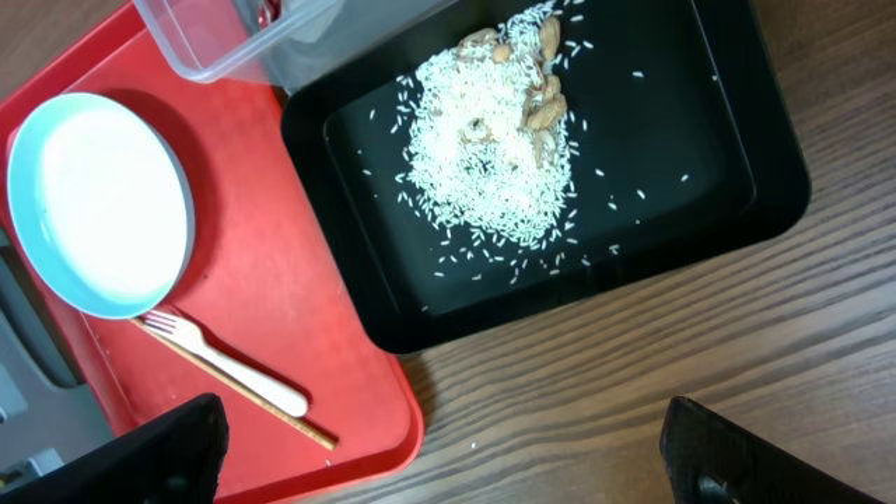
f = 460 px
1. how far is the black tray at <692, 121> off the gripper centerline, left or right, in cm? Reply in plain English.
Something like 14.8 cm right.
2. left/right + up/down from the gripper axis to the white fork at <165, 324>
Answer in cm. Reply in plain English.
It's 24.3 cm left and 14.9 cm down in the gripper's frame.
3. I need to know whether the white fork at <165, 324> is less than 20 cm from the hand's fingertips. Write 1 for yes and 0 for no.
0
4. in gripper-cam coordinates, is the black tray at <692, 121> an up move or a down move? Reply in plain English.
Up, in the image.
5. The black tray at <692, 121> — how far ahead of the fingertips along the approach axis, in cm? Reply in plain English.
20.9 cm.
